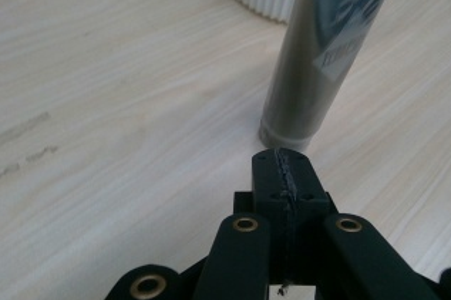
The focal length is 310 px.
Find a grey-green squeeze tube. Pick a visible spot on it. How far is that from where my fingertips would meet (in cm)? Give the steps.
Where the fingertips would meet: at (276, 174), depth ≈ 11.4 cm
Grey-green squeeze tube: at (335, 9), depth ≈ 13.2 cm
Ahead = object depth − fingertip depth = 13.2 − 11.4 = 1.8 cm
Right of the fingertips ≈ 2.7 cm
Down from the fingertips ≈ -7.0 cm
Distance = √(ahead² + right² + down²) = √(1.8² + 2.7² + (-7.0)²) = 7.7 cm
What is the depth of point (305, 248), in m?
0.08
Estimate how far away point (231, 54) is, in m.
0.26
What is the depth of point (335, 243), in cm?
6.7
